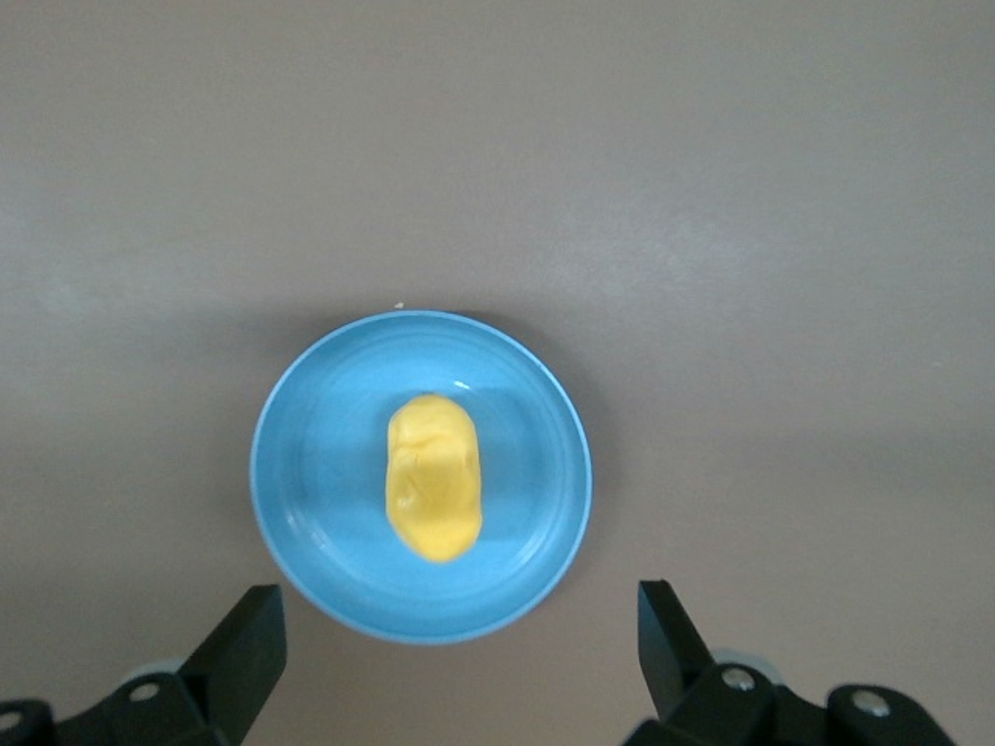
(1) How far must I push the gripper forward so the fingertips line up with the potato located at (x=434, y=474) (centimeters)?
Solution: Something like 14.4 centimeters.
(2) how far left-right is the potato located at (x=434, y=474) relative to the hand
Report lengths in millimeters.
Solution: Just about 22 millimeters left.
